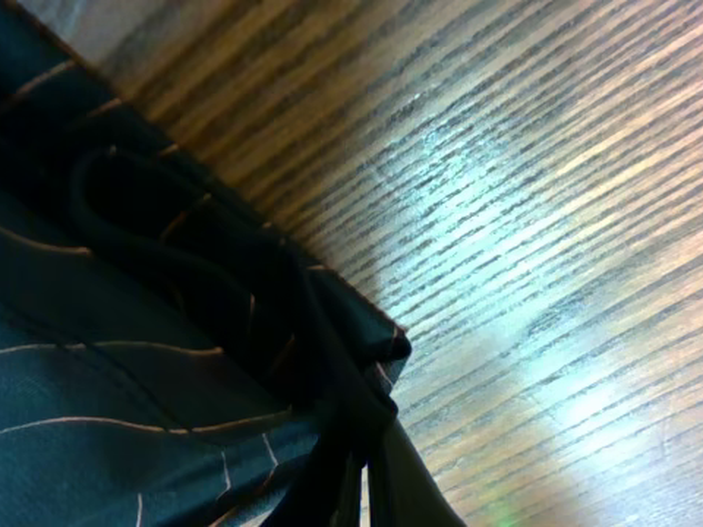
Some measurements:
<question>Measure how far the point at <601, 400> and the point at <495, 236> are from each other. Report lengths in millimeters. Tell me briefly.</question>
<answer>roughly 64 millimetres</answer>
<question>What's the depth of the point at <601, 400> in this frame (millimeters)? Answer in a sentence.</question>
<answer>That's 117 millimetres.</answer>
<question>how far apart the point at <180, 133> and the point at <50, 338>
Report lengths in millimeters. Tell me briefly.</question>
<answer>~44 millimetres</answer>
